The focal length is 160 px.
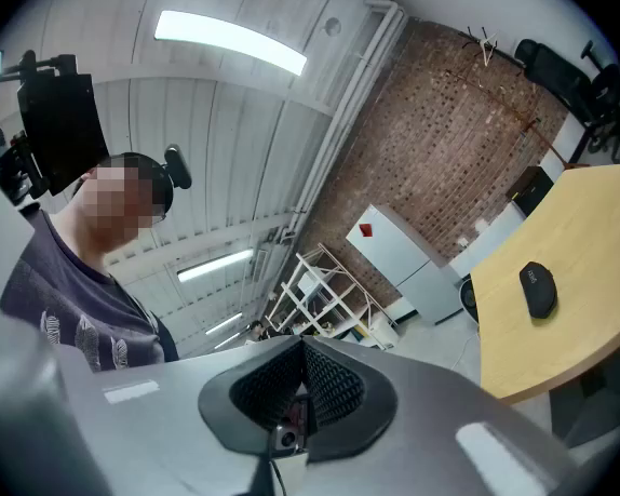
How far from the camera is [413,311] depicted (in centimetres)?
217.4

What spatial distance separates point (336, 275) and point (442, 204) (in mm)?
1962

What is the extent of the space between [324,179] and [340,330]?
93.79 inches

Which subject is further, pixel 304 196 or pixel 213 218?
pixel 304 196

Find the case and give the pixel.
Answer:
(539, 292)

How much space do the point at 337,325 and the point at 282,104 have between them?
3.432 meters

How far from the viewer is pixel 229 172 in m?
1.635

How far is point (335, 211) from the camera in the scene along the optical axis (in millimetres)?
2581

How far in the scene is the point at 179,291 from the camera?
7.183 feet

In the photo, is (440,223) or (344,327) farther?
(344,327)

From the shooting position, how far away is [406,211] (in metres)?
1.908

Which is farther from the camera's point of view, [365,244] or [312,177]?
[312,177]

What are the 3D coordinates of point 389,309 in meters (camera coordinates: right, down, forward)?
(1.304, 0.997, 2.440)

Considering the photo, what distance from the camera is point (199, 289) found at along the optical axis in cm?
253.2

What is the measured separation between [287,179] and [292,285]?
6.031 ft

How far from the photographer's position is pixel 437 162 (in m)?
1.497

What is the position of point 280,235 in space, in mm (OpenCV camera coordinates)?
(-545, -239, 2962)

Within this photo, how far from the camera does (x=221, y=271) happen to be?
2.692 m
